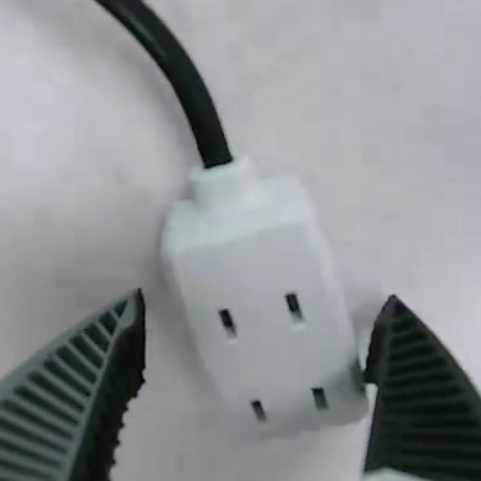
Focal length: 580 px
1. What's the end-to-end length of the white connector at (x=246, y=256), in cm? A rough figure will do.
6 cm
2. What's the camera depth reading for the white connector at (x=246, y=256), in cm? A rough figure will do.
11 cm
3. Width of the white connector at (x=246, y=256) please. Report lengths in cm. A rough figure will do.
3 cm
